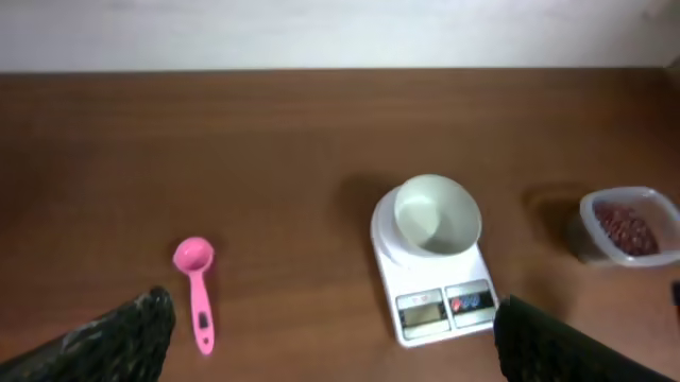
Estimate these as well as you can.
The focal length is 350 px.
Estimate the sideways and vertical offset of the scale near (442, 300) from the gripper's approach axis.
right 138mm / down 266mm

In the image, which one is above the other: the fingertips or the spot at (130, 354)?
the fingertips

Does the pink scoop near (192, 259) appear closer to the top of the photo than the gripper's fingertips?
yes

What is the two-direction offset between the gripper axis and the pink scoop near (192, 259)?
left 197mm / down 210mm

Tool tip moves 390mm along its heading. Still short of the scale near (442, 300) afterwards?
no

